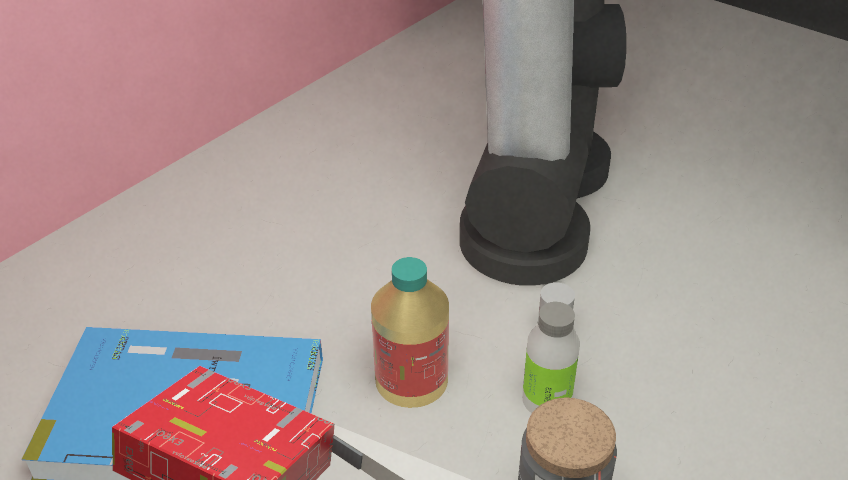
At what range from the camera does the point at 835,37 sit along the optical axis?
4.535 feet

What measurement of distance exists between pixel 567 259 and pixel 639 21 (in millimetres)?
604

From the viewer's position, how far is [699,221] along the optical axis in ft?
3.473

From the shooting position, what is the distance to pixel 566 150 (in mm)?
928

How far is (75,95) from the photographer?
1.001 metres

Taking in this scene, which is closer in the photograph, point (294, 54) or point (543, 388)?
point (543, 388)

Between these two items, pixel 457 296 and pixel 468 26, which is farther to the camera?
pixel 468 26

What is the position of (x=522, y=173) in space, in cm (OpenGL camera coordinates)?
(9.4, 6.4, -89.8)

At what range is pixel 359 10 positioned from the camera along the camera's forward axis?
131.0 cm

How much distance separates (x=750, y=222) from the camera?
1.057 metres

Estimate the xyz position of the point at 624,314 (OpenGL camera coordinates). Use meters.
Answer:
(0.202, -0.075, -0.947)

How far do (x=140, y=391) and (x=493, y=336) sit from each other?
0.335 metres

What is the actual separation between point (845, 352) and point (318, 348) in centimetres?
50.6

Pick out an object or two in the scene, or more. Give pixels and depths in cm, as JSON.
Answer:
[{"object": "jar", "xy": [568, 442], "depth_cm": 68.6}]

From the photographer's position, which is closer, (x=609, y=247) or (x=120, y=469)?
(x=120, y=469)

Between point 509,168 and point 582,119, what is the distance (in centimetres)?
18.9

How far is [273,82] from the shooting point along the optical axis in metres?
1.233

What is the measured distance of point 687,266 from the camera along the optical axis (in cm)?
100.1
